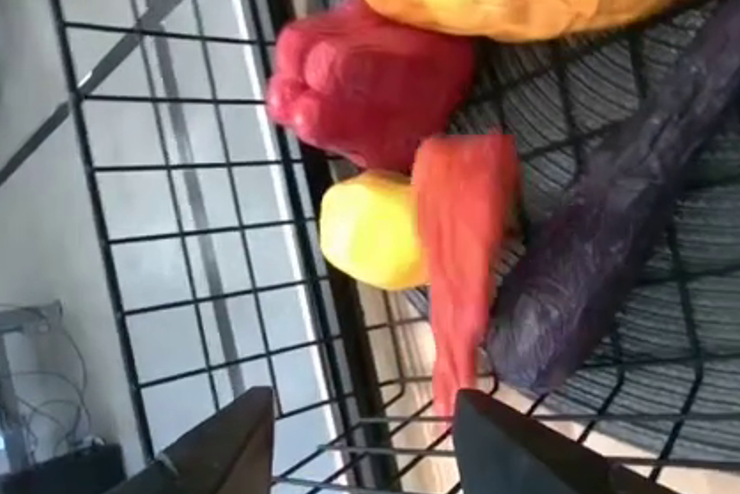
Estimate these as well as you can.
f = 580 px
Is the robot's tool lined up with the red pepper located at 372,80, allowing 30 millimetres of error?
No
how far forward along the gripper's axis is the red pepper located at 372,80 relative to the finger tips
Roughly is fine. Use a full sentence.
The forward offset of the red pepper located at 372,80 from the gripper's fingertips along the gripper's axis is 119 millimetres.
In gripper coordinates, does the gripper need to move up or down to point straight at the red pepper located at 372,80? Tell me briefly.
Move up.
